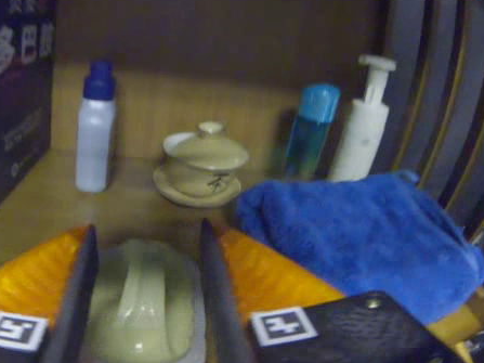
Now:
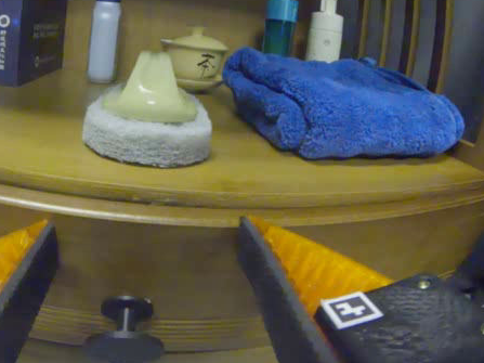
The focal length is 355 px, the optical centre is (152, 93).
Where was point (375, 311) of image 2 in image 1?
on the gripper
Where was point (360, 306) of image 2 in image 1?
on the gripper
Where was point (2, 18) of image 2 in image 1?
out of view
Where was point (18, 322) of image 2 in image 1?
on the gripper
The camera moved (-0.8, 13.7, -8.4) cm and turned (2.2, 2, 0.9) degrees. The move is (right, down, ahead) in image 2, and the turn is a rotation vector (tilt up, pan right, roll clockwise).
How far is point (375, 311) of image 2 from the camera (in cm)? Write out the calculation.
Match in image 1: it moves with the camera, so can't triangulate
Depth by eye ~ 5.9 cm
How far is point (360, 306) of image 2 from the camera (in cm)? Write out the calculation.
Match in image 1: it moves with the camera, so can't triangulate
Depth by eye ~ 6.4 cm
